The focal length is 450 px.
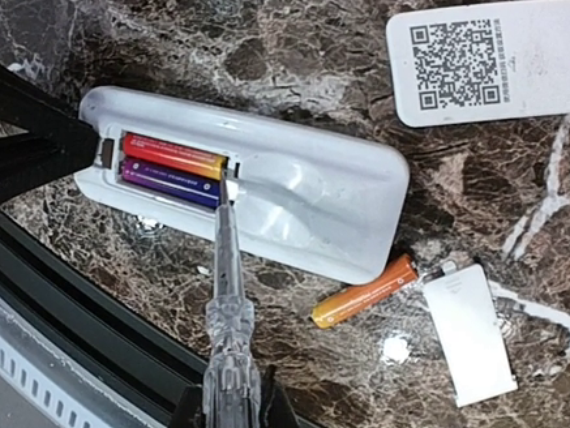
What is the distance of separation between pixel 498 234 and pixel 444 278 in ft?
0.085

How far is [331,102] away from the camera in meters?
0.155

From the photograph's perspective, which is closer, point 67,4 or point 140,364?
point 67,4

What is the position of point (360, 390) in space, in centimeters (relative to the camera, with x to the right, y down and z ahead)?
(3.4, 7.6, 18.3)

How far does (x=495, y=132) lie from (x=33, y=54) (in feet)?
0.678

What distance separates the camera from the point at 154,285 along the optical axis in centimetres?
19.7

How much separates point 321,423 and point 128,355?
0.102 metres

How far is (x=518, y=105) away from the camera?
11.9 centimetres

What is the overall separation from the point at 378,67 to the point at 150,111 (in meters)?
0.083

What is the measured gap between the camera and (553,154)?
0.139 metres

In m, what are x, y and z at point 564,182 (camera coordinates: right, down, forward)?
(0.101, -0.009, 0.140)

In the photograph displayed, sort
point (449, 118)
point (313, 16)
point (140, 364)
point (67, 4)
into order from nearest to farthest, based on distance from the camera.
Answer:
point (449, 118) < point (313, 16) < point (67, 4) < point (140, 364)

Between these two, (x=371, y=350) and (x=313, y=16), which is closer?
(x=313, y=16)

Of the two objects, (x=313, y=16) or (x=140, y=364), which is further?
(x=140, y=364)

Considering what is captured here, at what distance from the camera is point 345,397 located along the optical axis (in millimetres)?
186

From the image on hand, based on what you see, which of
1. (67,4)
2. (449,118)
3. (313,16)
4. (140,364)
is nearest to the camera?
(449,118)

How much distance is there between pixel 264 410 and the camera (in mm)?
80

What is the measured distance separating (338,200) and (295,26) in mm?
64

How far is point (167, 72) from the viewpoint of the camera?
0.168 meters

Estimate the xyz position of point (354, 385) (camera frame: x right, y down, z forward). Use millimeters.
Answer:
(31, 74, 183)

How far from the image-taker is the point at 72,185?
0.645 feet

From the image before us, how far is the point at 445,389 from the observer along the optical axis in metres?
0.172

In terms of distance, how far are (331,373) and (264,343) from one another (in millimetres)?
32
